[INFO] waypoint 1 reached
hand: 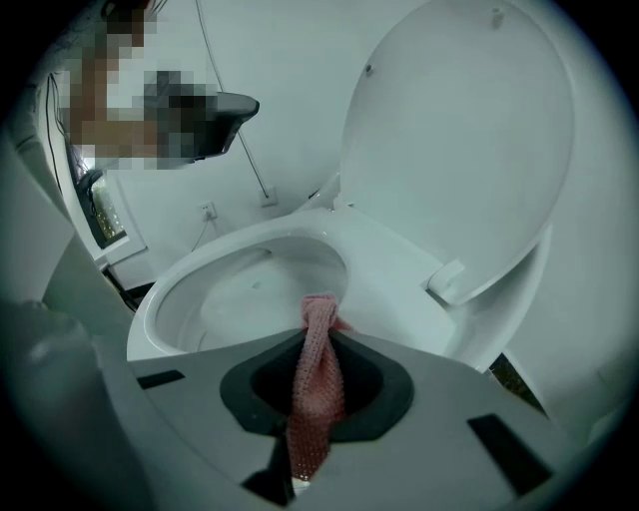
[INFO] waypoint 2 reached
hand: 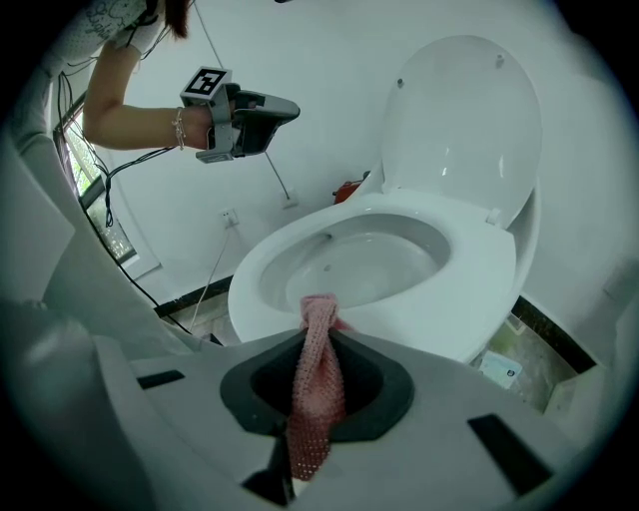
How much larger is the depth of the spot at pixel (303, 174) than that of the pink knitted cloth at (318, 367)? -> 700 mm
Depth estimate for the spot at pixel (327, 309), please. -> 109 mm
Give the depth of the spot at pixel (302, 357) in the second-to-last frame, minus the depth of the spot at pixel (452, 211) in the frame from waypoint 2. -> -130 mm
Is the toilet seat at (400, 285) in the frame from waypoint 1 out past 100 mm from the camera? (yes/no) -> yes
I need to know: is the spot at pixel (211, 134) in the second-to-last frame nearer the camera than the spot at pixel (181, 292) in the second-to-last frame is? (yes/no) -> yes
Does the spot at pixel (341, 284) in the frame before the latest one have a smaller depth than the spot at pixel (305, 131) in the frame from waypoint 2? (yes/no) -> yes
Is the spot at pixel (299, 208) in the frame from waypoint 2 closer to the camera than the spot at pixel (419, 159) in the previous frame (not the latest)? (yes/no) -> no
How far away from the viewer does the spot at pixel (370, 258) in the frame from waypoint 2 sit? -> 377 mm
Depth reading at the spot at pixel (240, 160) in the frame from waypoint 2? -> 640 mm
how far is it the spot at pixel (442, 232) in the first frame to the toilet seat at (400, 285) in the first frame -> 86 mm
